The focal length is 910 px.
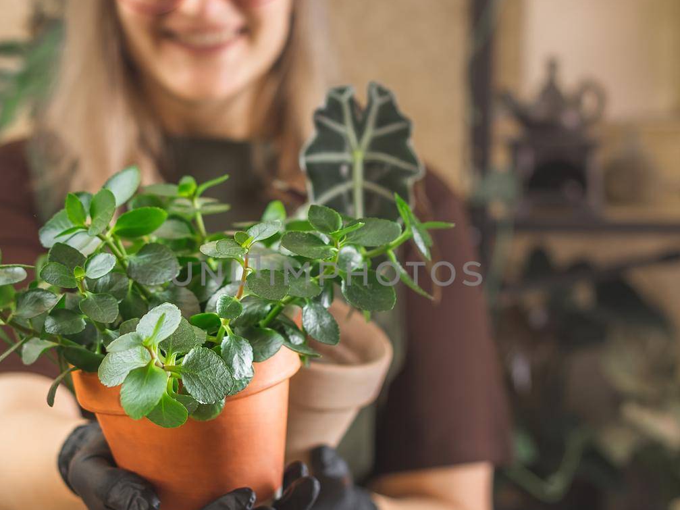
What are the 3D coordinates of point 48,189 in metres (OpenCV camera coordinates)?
(-0.31, -0.07, 0.96)

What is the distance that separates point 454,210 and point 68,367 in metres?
0.62

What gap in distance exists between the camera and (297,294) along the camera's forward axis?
412 millimetres

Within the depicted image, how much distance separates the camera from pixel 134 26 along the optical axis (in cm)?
91

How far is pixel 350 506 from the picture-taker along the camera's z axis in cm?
62

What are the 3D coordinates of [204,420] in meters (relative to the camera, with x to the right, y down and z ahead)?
(-0.07, 0.08, 0.44)

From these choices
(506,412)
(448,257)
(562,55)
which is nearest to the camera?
(448,257)

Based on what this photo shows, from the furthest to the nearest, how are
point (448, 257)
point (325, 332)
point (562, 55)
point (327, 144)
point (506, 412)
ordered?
point (562, 55), point (506, 412), point (448, 257), point (327, 144), point (325, 332)

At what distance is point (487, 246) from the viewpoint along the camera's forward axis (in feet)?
4.70

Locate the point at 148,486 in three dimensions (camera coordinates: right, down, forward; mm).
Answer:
(-104, 125, 489)

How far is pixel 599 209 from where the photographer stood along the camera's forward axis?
1424mm

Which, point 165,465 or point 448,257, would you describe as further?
point 448,257

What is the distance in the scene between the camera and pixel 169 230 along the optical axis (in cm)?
48

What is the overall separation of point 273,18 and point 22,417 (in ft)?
1.48

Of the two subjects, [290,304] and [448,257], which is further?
[448,257]

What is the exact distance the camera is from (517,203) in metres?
1.42

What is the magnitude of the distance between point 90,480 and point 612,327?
1.20m

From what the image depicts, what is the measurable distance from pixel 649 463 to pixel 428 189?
0.76m

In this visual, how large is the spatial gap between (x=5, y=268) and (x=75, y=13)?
0.62 meters

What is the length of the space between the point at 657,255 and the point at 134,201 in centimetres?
119

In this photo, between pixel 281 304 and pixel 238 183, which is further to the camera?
pixel 238 183

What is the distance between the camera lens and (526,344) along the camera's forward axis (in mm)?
1521

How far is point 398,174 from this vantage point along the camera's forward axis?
593mm
